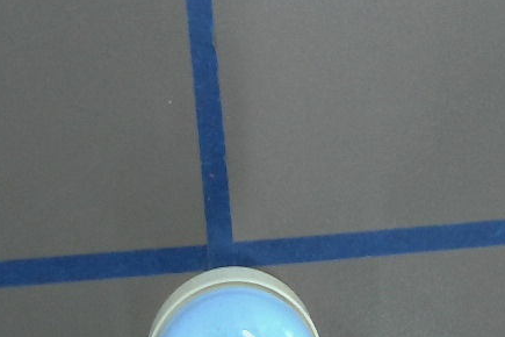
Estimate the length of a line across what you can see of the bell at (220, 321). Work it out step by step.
Actual span: about 5.6 cm
Edge pixels: (153, 321), (311, 321)
Span in the image = 311 - 153 = 158 px
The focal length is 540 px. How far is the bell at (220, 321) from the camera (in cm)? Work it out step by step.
Distance from the camera = focal length * actual span / span in the image = 540 * 5.6 / 158 = 19.1 cm
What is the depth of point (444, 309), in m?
0.210
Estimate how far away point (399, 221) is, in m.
0.211
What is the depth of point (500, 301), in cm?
21.2
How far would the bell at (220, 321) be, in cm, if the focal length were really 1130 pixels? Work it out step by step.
Distance from the camera = focal length * actual span / span in the image = 1130 * 5.6 / 158 = 40.1 cm
